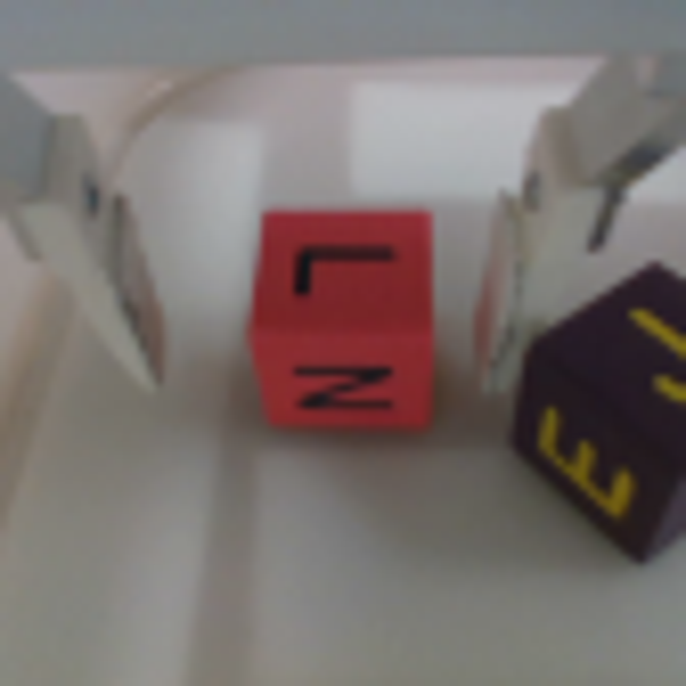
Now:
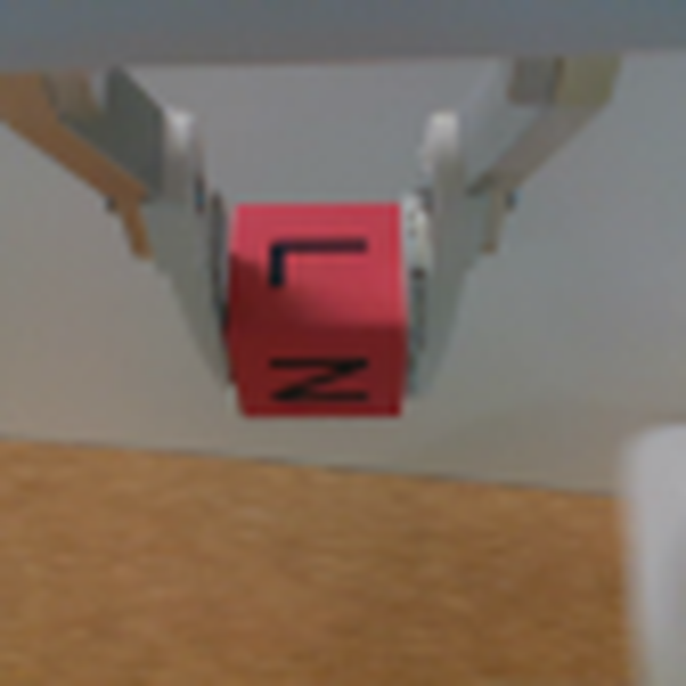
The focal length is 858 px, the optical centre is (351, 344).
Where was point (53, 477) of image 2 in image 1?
out of view
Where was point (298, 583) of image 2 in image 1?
out of view
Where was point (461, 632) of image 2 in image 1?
out of view
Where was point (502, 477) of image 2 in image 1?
out of view
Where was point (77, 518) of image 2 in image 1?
out of view
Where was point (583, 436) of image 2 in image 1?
out of view
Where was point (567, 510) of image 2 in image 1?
out of view
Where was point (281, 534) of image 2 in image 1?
out of view
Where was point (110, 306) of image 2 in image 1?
out of view
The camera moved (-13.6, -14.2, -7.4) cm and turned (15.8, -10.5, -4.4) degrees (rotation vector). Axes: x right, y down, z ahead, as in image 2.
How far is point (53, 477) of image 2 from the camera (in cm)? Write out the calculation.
Same point in image 1: out of view, so can't triangulate
Depth: about 49.5 cm
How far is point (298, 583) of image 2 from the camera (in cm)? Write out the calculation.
Same point in image 1: out of view, so can't triangulate
Depth: about 42.0 cm
